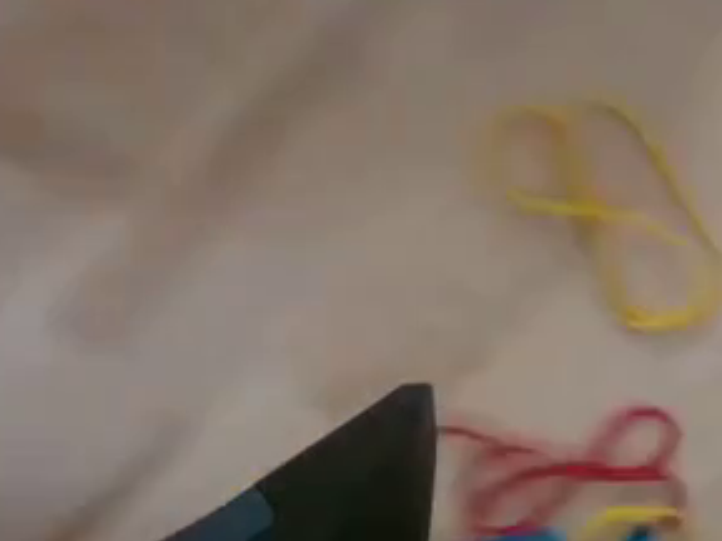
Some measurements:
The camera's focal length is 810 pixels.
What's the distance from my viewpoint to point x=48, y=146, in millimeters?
195 mm
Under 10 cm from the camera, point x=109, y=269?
no
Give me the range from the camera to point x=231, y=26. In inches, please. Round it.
8 in
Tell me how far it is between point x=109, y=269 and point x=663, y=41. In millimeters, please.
147 mm
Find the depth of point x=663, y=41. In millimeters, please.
199 mm
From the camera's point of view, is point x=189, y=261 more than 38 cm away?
no
